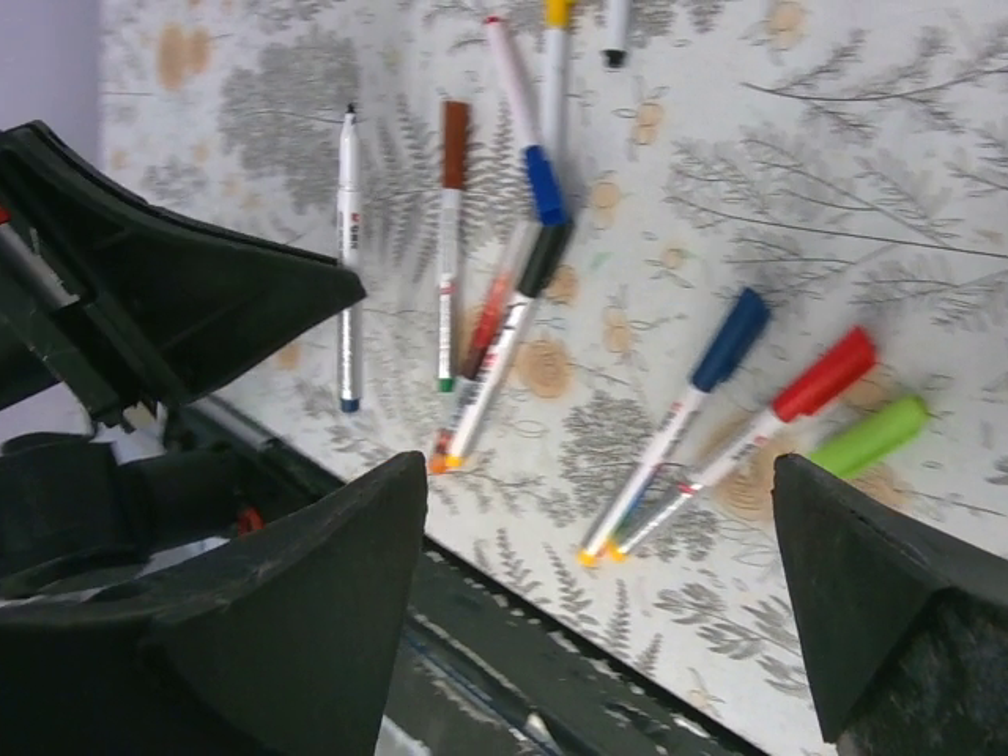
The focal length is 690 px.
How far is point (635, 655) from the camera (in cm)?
30.3
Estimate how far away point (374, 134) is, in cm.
36.7
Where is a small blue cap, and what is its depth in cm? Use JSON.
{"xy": [544, 181], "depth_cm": 28.0}
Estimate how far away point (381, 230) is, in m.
0.372
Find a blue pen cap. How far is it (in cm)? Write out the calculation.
Location: (747, 318)
Endpoints: (703, 391), (760, 298)
Apparent span = √((760 - 703)² + (391 - 298)²) = 109 px
True span ≈ 4.1 cm
Distance from the camera = focal length · true span / apparent span = 690 · 4.1 / 109 = 26.0 cm
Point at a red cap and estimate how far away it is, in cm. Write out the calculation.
Location: (844, 363)
Endpoints: (781, 418), (870, 341)
Apparent span = √((870 - 781)² + (418 - 341)²) = 118 px
True span ≈ 4.0 cm
Distance from the camera = focal length · true span / apparent span = 690 · 4.0 / 118 = 23.4 cm
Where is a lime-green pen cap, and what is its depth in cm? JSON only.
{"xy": [890, 426], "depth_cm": 22.3}
